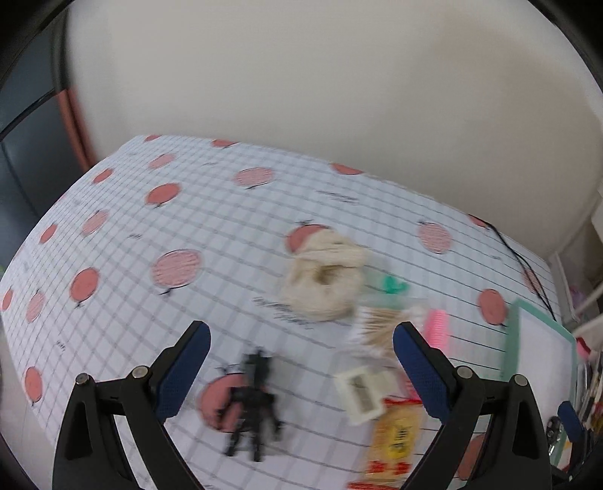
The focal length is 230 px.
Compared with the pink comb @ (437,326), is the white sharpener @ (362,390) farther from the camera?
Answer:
nope
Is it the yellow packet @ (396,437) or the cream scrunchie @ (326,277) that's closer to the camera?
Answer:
the yellow packet
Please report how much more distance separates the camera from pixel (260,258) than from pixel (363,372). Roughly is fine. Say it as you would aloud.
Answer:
four inches
